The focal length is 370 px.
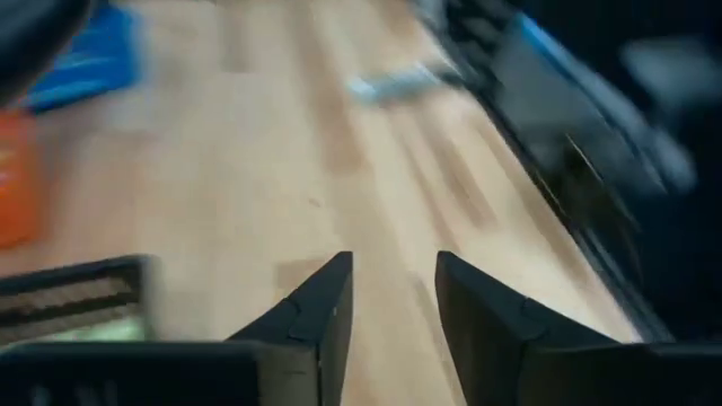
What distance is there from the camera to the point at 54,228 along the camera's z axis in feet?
0.777

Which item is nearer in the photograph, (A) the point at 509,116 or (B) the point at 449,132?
(B) the point at 449,132

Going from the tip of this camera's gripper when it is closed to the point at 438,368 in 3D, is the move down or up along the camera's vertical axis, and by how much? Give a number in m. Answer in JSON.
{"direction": "down", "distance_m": 0.077}

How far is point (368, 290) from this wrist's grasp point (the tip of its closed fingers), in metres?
0.136

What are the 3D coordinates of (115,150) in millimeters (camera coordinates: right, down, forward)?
(-193, -44, 283)

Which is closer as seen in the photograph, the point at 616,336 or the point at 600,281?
the point at 616,336

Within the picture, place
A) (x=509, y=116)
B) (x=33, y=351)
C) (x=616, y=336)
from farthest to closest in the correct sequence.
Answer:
(x=509, y=116) > (x=616, y=336) > (x=33, y=351)

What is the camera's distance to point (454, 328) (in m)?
0.090

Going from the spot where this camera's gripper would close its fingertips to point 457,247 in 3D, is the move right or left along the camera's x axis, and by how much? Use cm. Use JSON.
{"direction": "right", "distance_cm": 6.0}

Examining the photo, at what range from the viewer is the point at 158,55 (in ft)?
1.194

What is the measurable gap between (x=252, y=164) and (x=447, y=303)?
23.6 centimetres

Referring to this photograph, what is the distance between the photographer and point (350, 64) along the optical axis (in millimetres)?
400

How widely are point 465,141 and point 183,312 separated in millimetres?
272

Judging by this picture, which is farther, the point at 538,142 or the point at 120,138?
the point at 538,142

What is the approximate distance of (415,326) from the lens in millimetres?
230

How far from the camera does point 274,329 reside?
6.2 centimetres

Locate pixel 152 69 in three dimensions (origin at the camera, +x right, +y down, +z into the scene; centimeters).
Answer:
(-20.3, -13.2, 34.9)

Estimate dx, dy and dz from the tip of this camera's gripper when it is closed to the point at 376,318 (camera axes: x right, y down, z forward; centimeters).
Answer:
(-0.2, 5.1, 12.0)

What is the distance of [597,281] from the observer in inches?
10.60

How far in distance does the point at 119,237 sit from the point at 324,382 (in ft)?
0.763

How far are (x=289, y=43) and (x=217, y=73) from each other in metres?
0.096

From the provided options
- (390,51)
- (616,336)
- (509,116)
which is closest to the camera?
(616,336)

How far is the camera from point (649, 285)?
26.5cm

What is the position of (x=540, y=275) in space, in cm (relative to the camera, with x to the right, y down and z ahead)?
(13.0, 5.1, 26.6)

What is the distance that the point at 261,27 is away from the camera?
42.2cm

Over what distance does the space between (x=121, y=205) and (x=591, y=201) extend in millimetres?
345

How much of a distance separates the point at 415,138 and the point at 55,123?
301 mm
